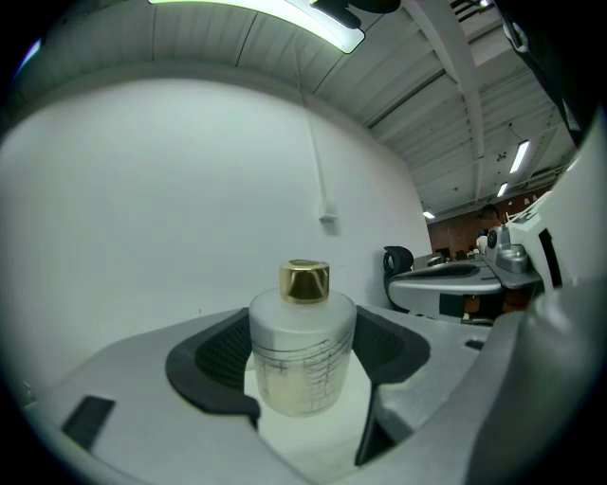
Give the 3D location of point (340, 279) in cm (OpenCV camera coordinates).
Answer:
(15.9, 16.8, 61.4)

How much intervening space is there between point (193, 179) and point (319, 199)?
50.5 centimetres

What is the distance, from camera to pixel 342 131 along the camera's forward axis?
958 millimetres

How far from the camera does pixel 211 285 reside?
0.37m

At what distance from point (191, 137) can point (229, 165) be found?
0.712 ft

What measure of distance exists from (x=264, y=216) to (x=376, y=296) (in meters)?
0.72

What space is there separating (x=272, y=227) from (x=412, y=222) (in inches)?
59.91

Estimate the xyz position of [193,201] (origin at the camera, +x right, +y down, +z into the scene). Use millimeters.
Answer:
(-358, -132, 383)

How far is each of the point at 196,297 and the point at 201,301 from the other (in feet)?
0.06

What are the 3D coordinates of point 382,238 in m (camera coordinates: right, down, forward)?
(0.523, -0.027, 0.882)

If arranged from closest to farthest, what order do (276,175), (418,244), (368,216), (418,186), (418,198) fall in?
(276,175) → (368,216) → (418,244) → (418,198) → (418,186)

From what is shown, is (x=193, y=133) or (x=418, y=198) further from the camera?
(x=418, y=198)

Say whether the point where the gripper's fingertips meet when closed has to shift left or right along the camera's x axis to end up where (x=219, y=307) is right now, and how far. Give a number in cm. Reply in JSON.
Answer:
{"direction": "left", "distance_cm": 25.9}

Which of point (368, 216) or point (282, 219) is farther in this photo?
point (368, 216)

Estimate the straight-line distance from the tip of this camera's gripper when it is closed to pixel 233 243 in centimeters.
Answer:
39.5

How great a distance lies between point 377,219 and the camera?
88.8 cm

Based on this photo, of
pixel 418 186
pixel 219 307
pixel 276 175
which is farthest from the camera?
pixel 418 186

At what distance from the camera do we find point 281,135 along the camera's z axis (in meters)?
0.62

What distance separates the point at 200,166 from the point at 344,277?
2.427 feet

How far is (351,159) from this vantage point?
0.89m

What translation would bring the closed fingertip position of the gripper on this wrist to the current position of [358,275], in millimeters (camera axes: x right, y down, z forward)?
(263, 113, 573)

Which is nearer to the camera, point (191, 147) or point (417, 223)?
point (191, 147)

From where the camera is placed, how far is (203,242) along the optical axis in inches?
15.02

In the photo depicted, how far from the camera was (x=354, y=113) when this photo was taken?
3.895 ft

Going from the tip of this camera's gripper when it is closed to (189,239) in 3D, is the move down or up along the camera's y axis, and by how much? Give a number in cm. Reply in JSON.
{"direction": "up", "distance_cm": 6.3}

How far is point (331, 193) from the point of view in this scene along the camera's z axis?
0.70 metres

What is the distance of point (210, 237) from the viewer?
0.40m
